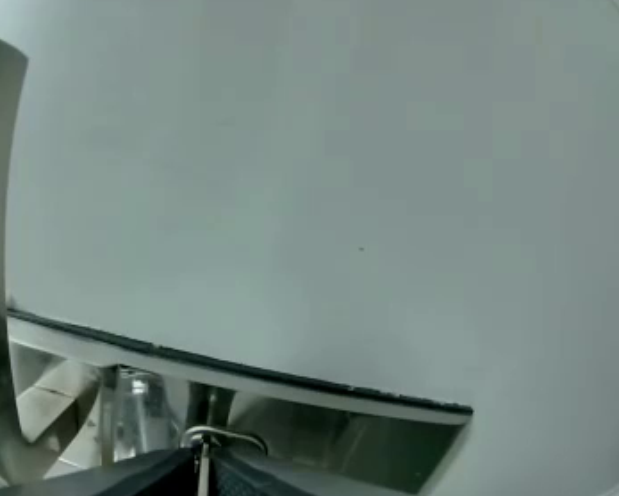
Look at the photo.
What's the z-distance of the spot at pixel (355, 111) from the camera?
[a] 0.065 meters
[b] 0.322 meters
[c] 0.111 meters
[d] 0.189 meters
[c] 0.111 meters

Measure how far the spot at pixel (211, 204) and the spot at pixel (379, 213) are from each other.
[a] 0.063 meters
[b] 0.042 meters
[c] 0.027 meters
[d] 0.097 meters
[a] 0.063 meters

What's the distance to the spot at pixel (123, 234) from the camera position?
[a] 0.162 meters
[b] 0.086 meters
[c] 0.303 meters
[b] 0.086 meters

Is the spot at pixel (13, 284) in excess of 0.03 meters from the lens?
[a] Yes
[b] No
[a] Yes

